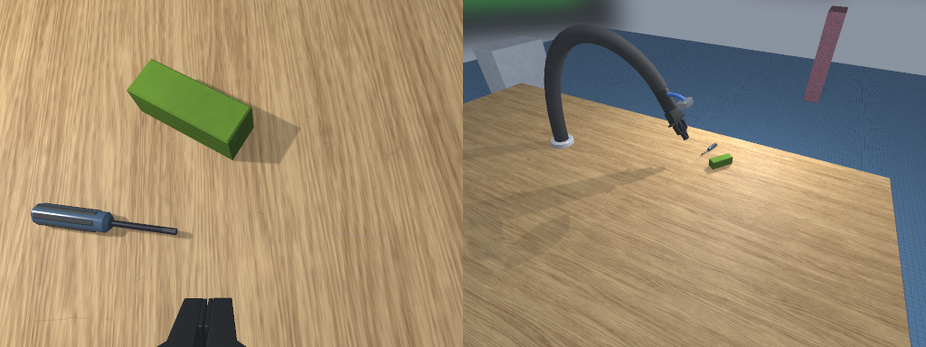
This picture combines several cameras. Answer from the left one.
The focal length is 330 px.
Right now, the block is 14.2 cm from the gripper tips.
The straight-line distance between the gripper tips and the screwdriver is 13.6 cm.
